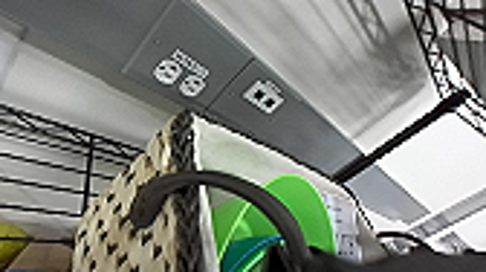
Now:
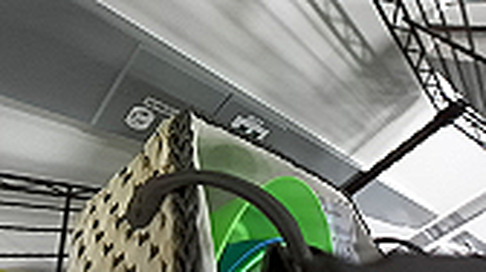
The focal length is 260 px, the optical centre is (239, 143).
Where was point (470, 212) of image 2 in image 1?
[457, 214]
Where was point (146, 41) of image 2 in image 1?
out of view
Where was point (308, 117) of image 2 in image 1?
[319, 94]
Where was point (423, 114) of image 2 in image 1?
[427, 103]
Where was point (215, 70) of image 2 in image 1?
[238, 35]
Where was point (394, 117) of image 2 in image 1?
[400, 103]
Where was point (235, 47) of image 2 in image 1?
[260, 13]
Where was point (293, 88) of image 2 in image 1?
[308, 62]
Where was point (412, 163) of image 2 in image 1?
[411, 153]
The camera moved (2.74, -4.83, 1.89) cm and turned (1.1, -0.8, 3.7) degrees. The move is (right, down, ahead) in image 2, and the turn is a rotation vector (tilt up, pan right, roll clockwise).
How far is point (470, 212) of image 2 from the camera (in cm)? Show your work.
Match in image 1: (457, 214)
Lens distortion: small
With the camera's turn undone = (457, 214) rotated by (-1.1, 0.8, -3.7) degrees = (469, 206)
Disparity in y = 206 - 212 = -6 px, too small to triangulate
Estimated depth: about 164.6 cm
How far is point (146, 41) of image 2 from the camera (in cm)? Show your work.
Match in image 1: out of view, so can't triangulate
Estimated depth: about 26.5 cm
